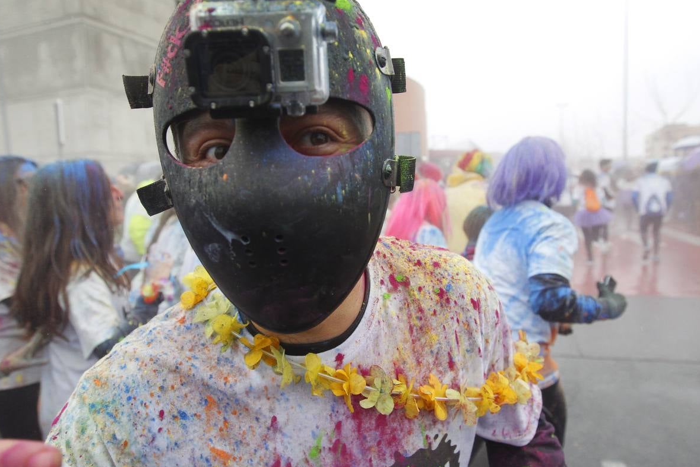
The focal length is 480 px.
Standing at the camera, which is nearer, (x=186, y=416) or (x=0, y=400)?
(x=186, y=416)

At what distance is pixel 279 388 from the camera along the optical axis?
1020mm

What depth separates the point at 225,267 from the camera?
918 mm

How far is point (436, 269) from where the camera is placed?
4.22 ft

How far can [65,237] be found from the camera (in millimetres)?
2488

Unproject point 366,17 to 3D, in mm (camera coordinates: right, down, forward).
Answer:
(39, -494, 1103)

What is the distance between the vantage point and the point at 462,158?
16.4 ft

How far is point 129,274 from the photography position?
3.88 m

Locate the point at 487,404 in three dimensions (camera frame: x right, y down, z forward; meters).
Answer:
(0.35, 0.43, 1.19)

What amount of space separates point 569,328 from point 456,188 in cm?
236

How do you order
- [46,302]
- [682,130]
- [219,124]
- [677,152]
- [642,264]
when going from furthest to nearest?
[682,130] > [677,152] > [642,264] > [46,302] > [219,124]

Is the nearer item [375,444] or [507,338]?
[375,444]

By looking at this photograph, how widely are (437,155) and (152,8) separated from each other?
2117 cm

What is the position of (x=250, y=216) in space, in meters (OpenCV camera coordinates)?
(-0.18, -0.03, 0.85)

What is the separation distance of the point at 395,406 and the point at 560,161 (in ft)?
6.98

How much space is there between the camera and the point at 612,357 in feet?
15.5

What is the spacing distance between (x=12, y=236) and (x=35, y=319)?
0.66m

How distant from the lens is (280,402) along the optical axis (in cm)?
101

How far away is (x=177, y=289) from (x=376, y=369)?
2.28m

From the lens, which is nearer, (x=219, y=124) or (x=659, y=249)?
(x=219, y=124)

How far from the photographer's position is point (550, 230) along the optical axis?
96.2 inches

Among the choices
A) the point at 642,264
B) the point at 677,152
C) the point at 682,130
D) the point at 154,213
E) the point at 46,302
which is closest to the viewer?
the point at 154,213

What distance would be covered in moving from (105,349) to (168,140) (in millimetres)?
1568
